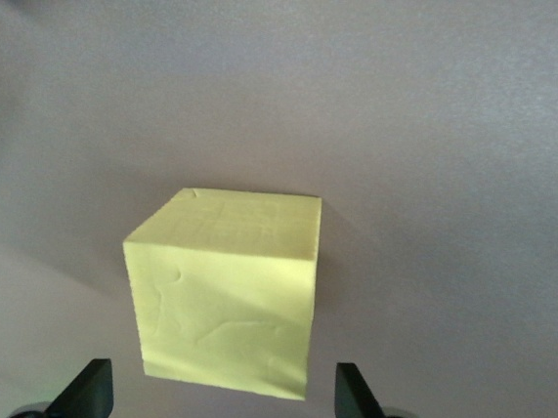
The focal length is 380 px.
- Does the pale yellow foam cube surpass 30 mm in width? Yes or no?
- Yes
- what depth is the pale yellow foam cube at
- 119 mm
